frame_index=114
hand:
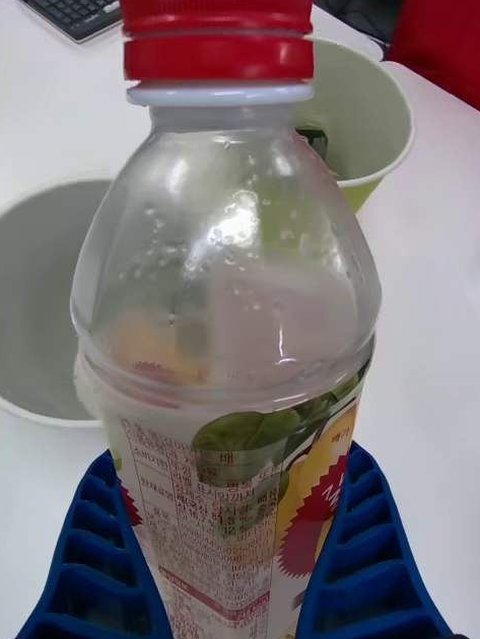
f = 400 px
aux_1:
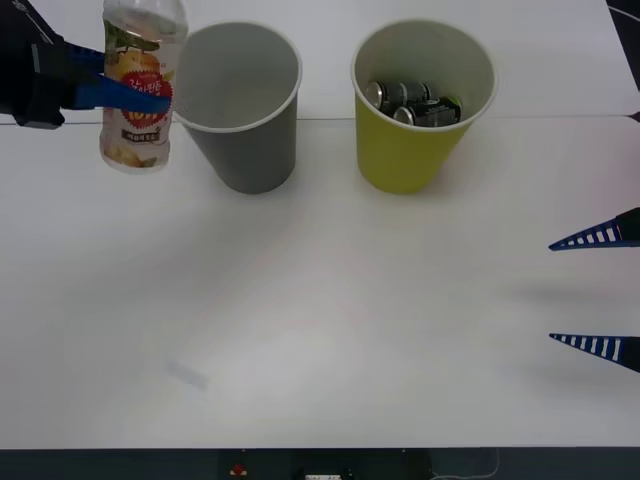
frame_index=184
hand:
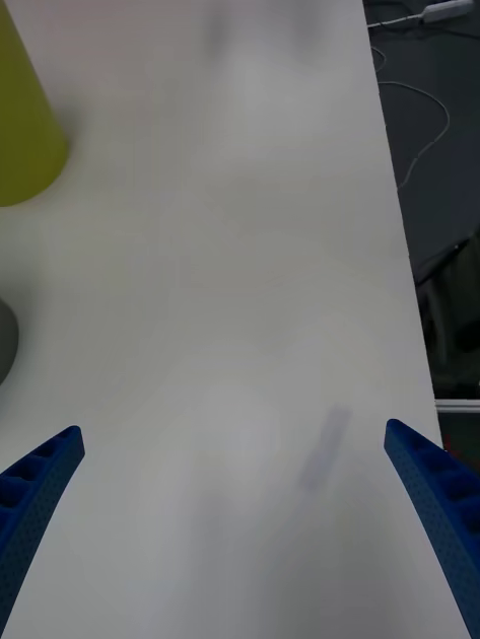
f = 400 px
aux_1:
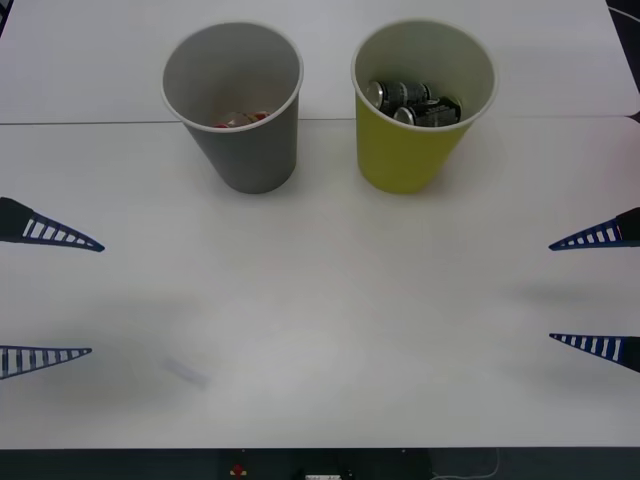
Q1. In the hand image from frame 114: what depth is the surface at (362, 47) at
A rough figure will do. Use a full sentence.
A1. As far as I can tell, the surface at (362, 47) is 81 centimeters from the camera.

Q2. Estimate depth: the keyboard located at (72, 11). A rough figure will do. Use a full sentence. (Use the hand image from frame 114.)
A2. Relative to the camera, the keyboard located at (72, 11) sits at a depth of 71 centimeters.

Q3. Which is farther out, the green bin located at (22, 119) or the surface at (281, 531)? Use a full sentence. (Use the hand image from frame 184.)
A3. Of the green bin located at (22, 119) and the surface at (281, 531), the one with the larger depth is the green bin located at (22, 119).

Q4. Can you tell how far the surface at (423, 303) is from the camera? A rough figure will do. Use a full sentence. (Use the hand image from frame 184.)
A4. The depth of the surface at (423, 303) is 64 centimeters.

